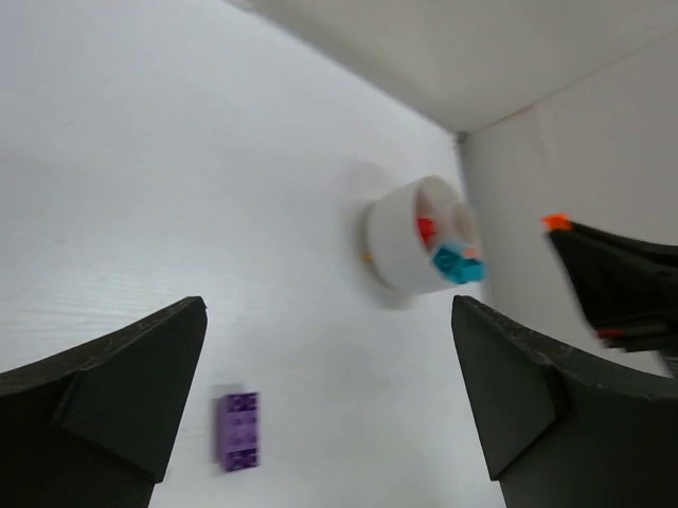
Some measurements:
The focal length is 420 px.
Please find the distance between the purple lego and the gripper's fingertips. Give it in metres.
0.255
